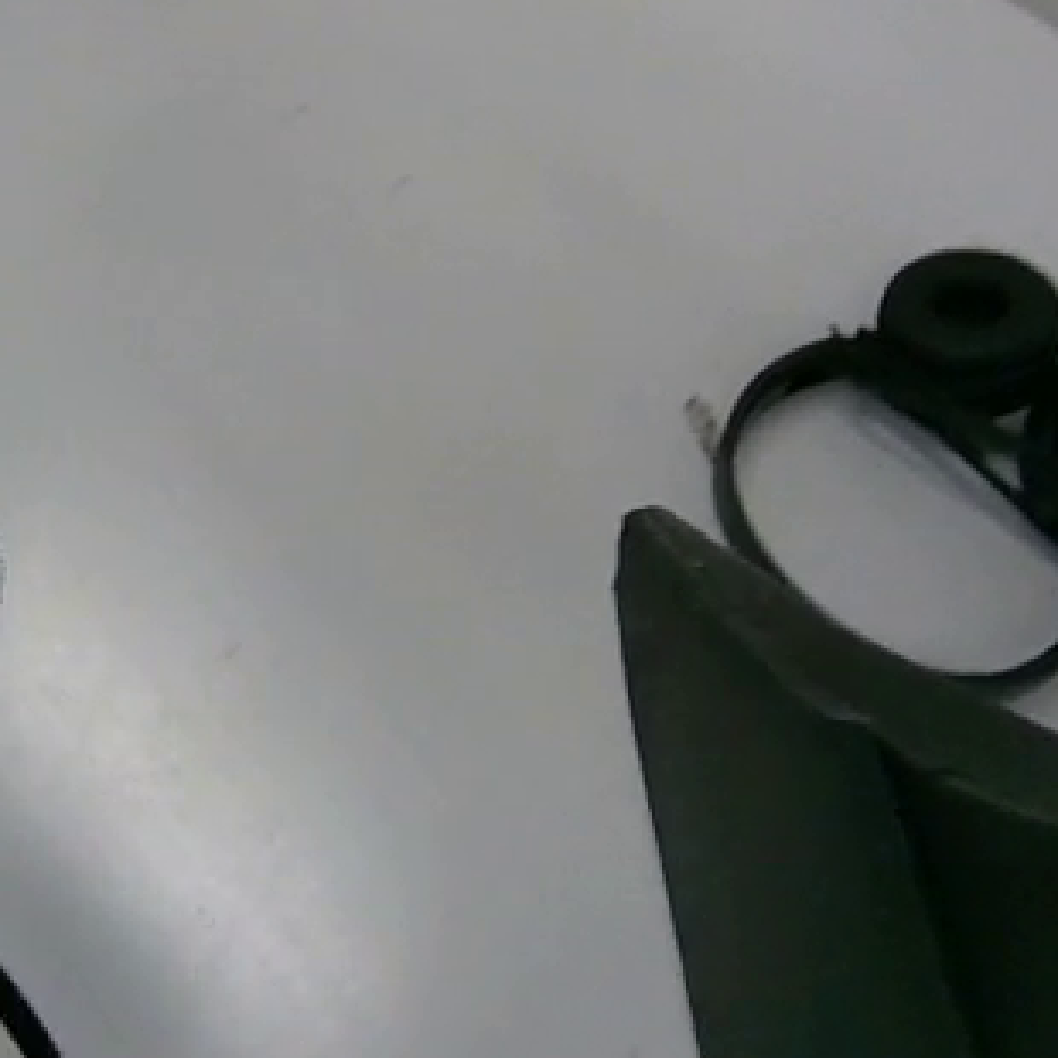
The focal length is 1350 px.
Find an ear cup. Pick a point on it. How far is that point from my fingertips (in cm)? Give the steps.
Where the fingertips would meet: at (298, 534), depth ≈ 14.9 cm
Ear cup: at (977, 319), depth ≈ 51.7 cm
Ahead = object depth − fingertip depth = 51.7 − 14.9 = 36.8 cm
Right of the fingertips ≈ 24.9 cm
Down from the fingertips ≈ -3.6 cm
Distance = √(ahead² + right² + down²) = √(36.8² + 24.9² + (-3.6)²) = 44.6 cm
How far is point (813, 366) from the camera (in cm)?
53.3
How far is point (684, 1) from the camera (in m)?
0.672
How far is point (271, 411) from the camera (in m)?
0.540
